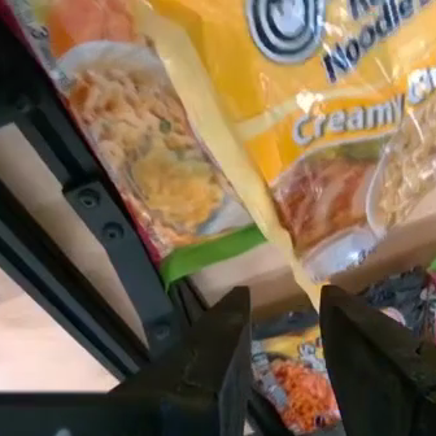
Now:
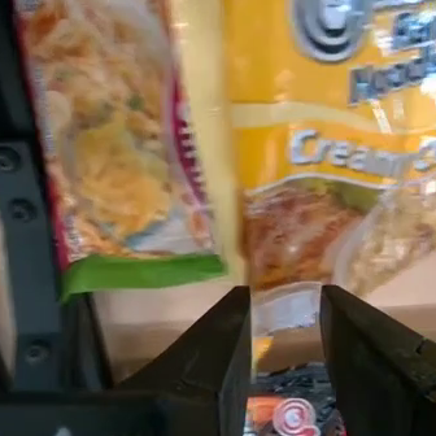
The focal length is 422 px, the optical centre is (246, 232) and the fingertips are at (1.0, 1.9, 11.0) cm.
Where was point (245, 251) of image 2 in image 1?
[284, 225]
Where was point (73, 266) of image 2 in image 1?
[165, 261]
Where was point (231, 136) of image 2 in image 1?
[243, 147]
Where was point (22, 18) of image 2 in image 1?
[65, 96]
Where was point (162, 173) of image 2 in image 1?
[206, 171]
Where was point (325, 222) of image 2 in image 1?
[343, 179]
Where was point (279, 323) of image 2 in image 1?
[332, 268]
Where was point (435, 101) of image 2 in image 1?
[410, 43]
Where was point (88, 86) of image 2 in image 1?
[128, 128]
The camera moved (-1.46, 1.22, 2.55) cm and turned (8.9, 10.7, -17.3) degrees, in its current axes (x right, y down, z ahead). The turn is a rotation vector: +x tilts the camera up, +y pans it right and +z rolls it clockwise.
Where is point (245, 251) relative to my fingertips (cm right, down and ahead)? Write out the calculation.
Same point in image 1: (284, 225)
Lens distortion: small
With the camera's turn undone = (284, 225) rotated by (-8.9, -10.7, 17.3) degrees = (196, 290)
Shift in x = 196 - 245 = -49 px
Pixels from centre = 196 - 246 = -50 px
Depth = (focal length × move right - pixels from centre × move ahead) / shift = (422 × (-1.46) - (-50) × 2.55) / (-49) = (-616.12 - (-127.5)) / (-49) = -488.62 / (-49) = 10.0 cm
Right of the camera = (x - centre x) × depth / focal length = (245 - 246) × 10.0 / 422 = 0.0 cm
Down from the camera = (y - centre y) × depth / focal length = (251 - 232) × 10.0 / 422 = 0.5 cm
From the fingertips = (right, down, depth) - fingertips = (0.0, 0.5, 10.0) - (1.0, 1.9, 11.0) = (-1.0, -1.4, -1.0) cm
Between the fingers? maybe
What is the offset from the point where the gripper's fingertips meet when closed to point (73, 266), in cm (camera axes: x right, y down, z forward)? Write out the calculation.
Same point in image 1: (165, 261)
Lens distortion: small
With the camera's turn undone = (165, 261) rotated by (-8.9, -10.7, 17.3) degrees = (62, 291)
Shift in y = 291 - 266 = 25 px
Pixels from centre = 291 - 232 = 59 px
Depth = (focal length × move down - pixels from centre × move ahead) / shift = (422 × 1.22 - 59 × 2.55) / 25 = (514.84 - 150.45) / 25 = 364.39 / 25 = 14.6 cm
Right of the camera = (x - centre x) × depth / focal length = (73 - 246) × 14.6 / 422 = -6.0 cm
Down from the camera = (y - centre y) × depth / focal length = (266 - 232) × 14.6 / 422 = 1.2 cm
From the fingertips = (right, down, depth) - fingertips = (-6.0, 1.2, 14.6) - (1.0, 1.9, 11.0) = (-7.0, -0.7, 3.6) cm
Between the fingers? no
